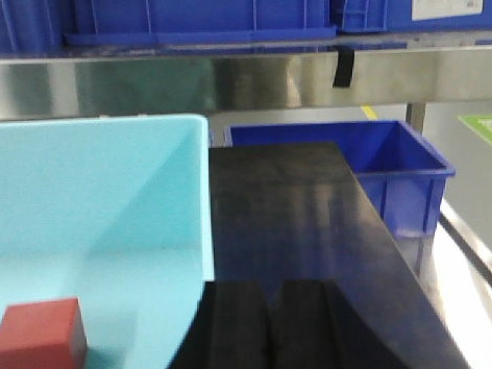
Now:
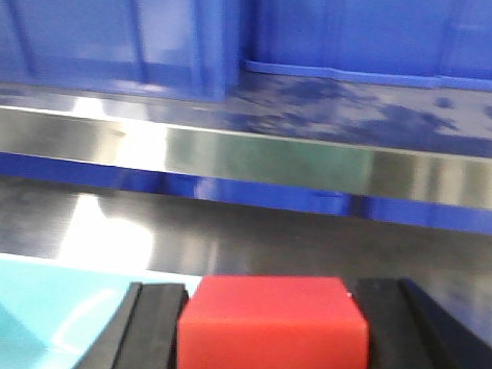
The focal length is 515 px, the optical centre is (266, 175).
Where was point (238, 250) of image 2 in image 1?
hidden
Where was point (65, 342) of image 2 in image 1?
out of view
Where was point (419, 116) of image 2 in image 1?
[235, 49]
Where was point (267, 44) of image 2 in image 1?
[86, 18]
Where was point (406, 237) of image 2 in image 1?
[242, 152]
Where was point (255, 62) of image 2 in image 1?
[77, 35]
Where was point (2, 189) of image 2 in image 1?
out of view
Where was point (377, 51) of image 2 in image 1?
[193, 15]
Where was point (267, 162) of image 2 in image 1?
[92, 90]
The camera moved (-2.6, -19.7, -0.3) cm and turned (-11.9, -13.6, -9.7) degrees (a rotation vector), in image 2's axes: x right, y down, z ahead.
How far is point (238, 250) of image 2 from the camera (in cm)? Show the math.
In image 1: hidden, so can't triangulate
Depth: about 52.4 cm
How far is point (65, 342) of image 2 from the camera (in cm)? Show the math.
In image 1: out of view, so can't triangulate
Depth: about 42.5 cm
